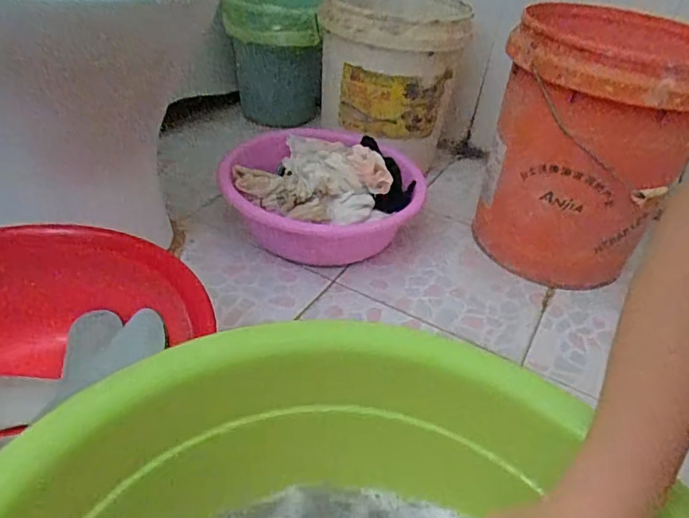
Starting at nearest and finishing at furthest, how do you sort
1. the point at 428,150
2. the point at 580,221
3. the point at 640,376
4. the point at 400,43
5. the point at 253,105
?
the point at 640,376, the point at 580,221, the point at 400,43, the point at 428,150, the point at 253,105

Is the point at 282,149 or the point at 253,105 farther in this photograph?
the point at 253,105

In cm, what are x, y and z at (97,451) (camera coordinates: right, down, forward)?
(-17.6, 13.7, 37.8)

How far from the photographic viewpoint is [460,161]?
1.186 m

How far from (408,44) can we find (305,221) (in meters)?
0.372

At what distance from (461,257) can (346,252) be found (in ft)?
0.692

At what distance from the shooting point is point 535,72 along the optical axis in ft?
2.365

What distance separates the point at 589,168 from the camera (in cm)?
74.3

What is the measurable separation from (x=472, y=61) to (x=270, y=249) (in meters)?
0.563

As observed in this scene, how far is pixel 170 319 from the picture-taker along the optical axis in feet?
1.903

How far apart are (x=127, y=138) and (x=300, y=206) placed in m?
0.334

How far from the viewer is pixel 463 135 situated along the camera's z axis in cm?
115.3

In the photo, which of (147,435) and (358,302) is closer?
(147,435)

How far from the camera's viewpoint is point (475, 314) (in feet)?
2.608

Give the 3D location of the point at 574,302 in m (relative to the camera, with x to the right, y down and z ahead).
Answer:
(0.363, 0.068, 0.839)

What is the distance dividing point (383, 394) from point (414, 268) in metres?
0.421

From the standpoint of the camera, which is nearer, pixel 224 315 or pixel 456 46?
pixel 224 315

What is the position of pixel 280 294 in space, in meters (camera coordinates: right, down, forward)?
(-0.093, 0.052, 0.774)

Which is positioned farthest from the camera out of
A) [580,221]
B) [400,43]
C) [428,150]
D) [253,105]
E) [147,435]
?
[253,105]

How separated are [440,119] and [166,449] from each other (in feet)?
2.751

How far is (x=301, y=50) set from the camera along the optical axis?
103.3 centimetres

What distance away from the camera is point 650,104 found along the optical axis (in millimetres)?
668

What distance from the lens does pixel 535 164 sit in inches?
30.56
